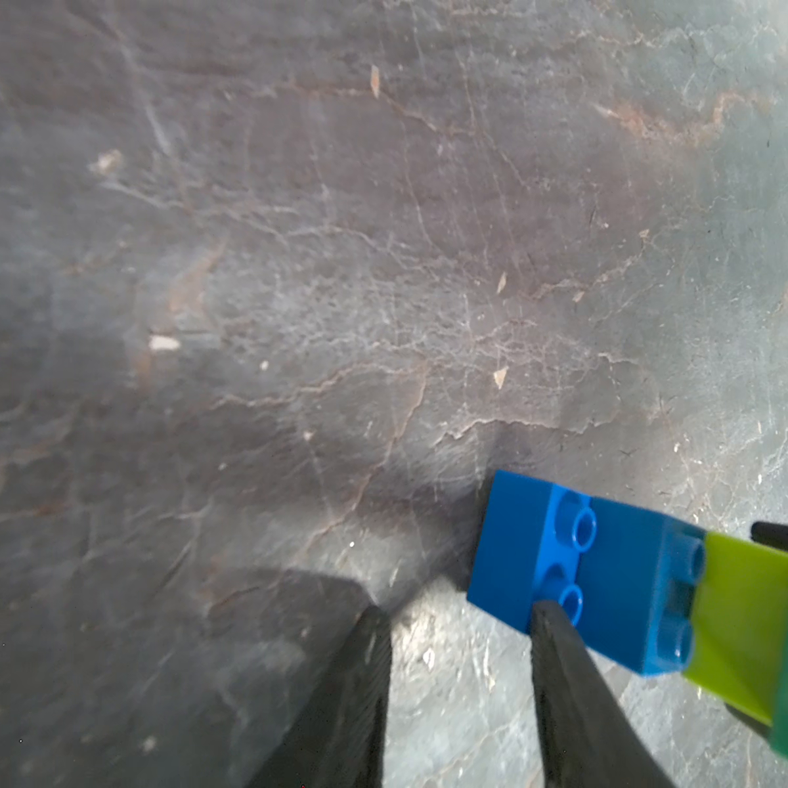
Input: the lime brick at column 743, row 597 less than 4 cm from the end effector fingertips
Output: No.
